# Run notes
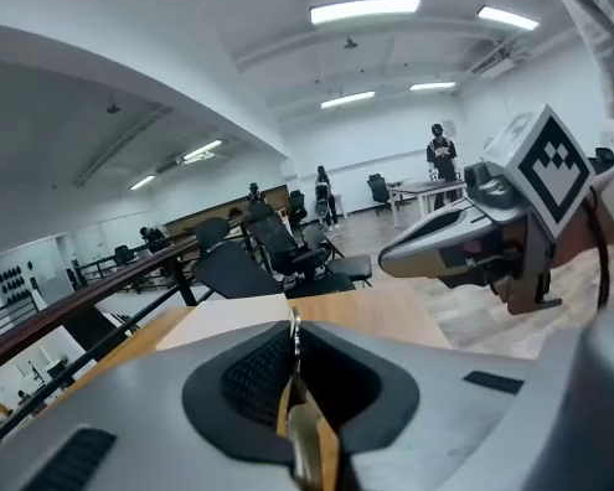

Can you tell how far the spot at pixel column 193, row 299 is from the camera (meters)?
1.04 m
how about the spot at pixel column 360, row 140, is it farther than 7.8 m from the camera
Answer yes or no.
no
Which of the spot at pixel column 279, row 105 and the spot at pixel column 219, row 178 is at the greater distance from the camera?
the spot at pixel column 219, row 178
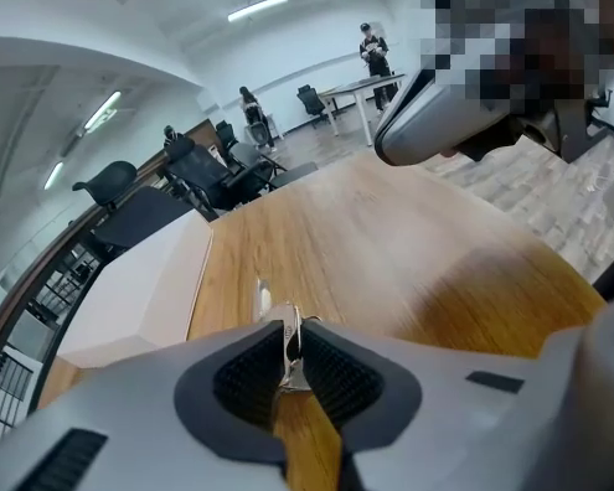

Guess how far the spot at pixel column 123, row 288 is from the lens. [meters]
0.19 m
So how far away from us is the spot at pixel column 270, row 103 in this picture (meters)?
3.94 m
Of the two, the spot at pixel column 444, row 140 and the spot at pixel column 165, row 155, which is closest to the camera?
the spot at pixel column 444, row 140
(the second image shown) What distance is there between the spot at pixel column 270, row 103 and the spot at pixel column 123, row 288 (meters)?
5.29 m
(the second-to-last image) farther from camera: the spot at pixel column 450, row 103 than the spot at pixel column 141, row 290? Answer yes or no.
yes
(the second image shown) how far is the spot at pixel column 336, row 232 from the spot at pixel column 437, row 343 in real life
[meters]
0.15 m
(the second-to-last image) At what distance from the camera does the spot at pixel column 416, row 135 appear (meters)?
4.43 m
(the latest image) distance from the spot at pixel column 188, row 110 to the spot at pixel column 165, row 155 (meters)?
3.77 m
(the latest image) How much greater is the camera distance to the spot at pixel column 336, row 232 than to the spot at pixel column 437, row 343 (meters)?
0.11 m
